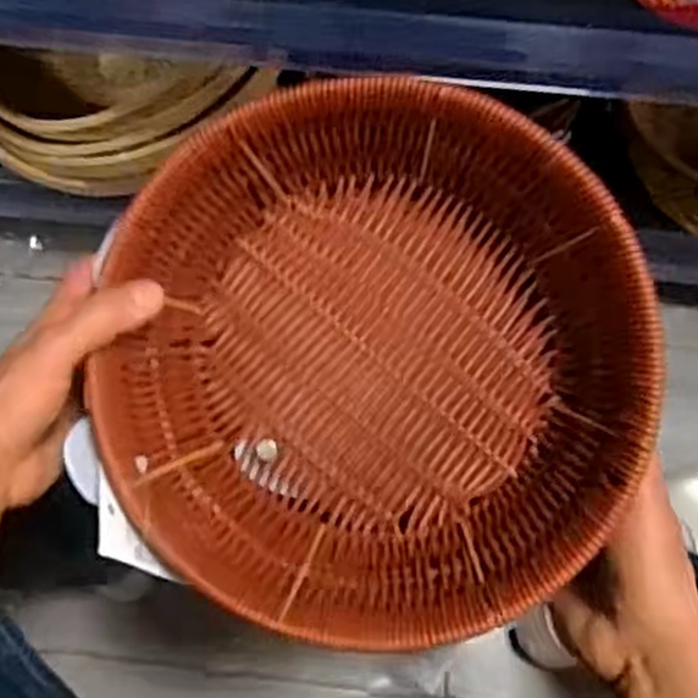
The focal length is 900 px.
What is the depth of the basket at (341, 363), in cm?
42.3
